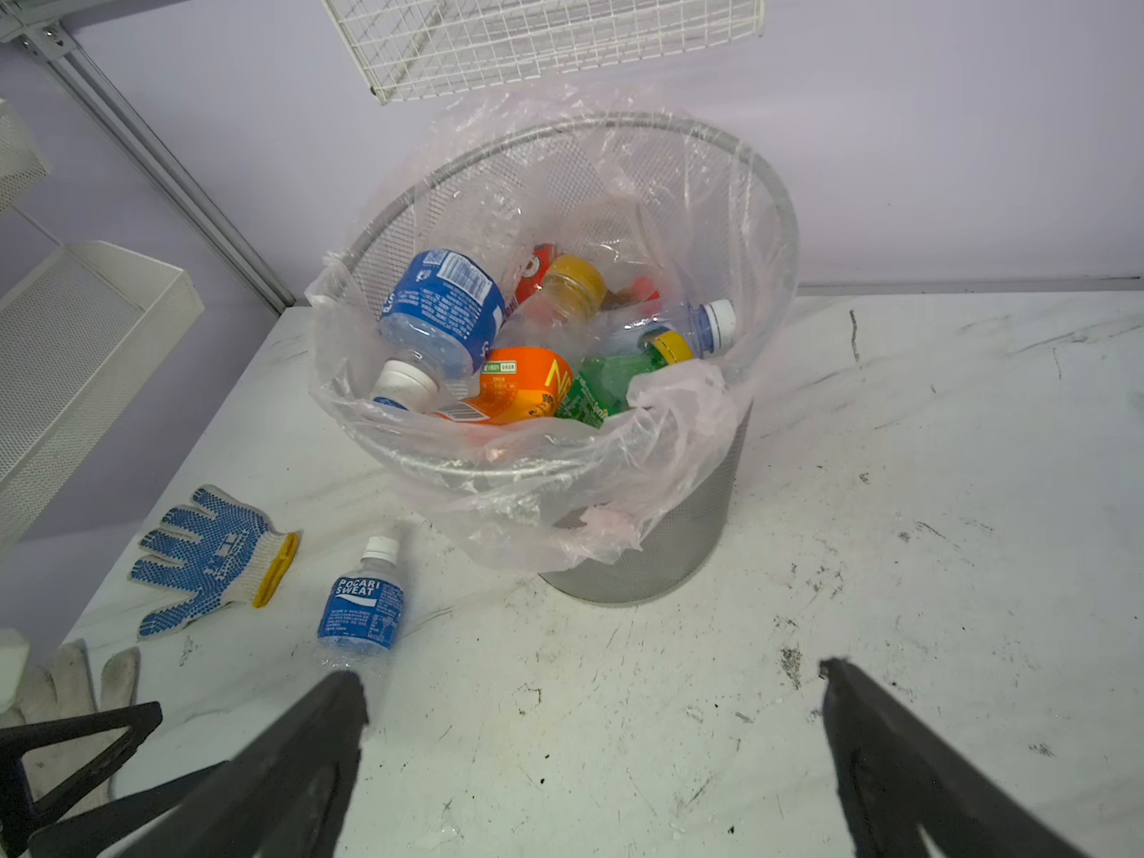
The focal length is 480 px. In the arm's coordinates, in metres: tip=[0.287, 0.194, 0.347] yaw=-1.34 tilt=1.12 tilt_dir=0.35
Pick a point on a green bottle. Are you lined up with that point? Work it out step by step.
Green bottle: pixel (596, 397)
Going straight down, the gripper lands at: (690, 770)
Offset right in the image: about -0.019 m
Offset up in the image: about 0.162 m
Image right, in the arm's axes = (cos(yaw), sin(yaw)) = (cos(-1.34), sin(-1.34)) = (0.229, -0.973)
Image up, in the arm's axes = (-sin(yaw), cos(yaw)) = (0.973, 0.229)
Move = offset right * image right + offset up * image up = -0.019 * (0.229, -0.973) + 0.162 * (0.973, 0.229) = (0.153, 0.056) m
Goal = tip + move = (0.287, 0.194) + (0.153, 0.056) = (0.440, 0.250) m
Length of the move = sqrt(0.153^2 + 0.056^2) = 0.163 m
Lined up (within 0.02 m)? 0.163 >= 0.02, so no
